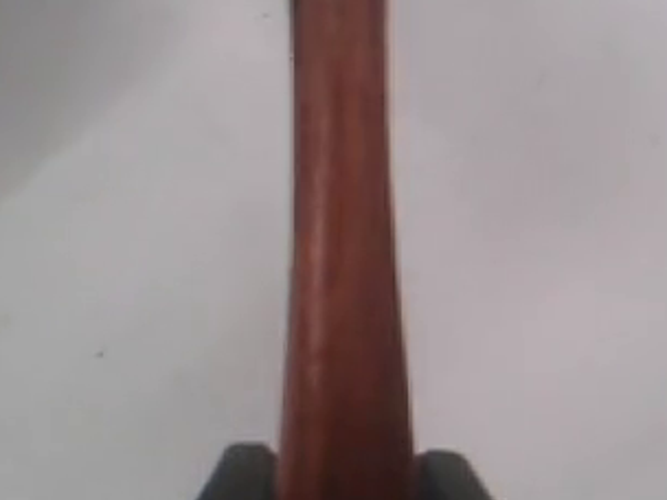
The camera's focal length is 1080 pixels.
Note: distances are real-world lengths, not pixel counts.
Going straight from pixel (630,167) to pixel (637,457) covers eleven centimetres.
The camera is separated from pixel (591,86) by thirty-one centimetres.
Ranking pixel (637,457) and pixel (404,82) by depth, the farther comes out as pixel (637,457).
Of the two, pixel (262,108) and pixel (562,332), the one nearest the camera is pixel (262,108).
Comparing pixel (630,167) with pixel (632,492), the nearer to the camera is pixel (630,167).
